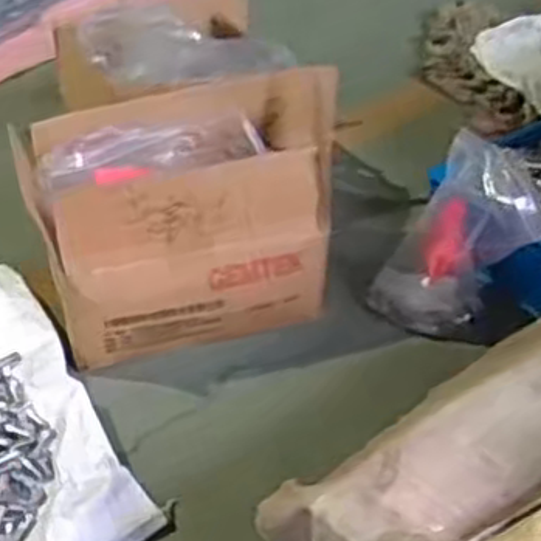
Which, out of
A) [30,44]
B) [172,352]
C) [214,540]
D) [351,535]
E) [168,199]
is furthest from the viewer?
[30,44]

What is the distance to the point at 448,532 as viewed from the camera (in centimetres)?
69.5

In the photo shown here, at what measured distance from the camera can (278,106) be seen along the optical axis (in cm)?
145.8

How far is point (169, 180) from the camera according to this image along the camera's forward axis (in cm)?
117.0

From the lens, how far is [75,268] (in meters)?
1.191

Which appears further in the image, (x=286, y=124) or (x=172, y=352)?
(x=286, y=124)

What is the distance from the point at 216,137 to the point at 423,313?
386mm

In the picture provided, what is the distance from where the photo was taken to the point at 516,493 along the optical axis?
28.65 inches

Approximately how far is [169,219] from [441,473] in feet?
1.841

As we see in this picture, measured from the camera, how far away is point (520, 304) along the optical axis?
1394 mm

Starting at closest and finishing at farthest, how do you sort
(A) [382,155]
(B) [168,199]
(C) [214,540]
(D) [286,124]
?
(C) [214,540] < (B) [168,199] < (D) [286,124] < (A) [382,155]

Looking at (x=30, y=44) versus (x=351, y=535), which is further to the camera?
(x=30, y=44)

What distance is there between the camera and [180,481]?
43.08 inches

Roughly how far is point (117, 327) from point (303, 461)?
1.140 ft

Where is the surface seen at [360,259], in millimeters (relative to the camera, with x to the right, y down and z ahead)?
(140, -17, 1547)

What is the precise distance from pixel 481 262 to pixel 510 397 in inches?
19.47

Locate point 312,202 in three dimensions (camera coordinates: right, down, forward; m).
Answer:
(0.053, -0.087, 1.256)

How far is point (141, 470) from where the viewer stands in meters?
1.122

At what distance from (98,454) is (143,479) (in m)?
0.067

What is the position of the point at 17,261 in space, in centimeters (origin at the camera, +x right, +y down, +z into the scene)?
(-39.8, -1.5, 149.9)

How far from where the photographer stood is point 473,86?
6.145ft

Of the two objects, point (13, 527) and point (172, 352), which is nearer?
point (13, 527)

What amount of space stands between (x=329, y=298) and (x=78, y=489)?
0.465 meters
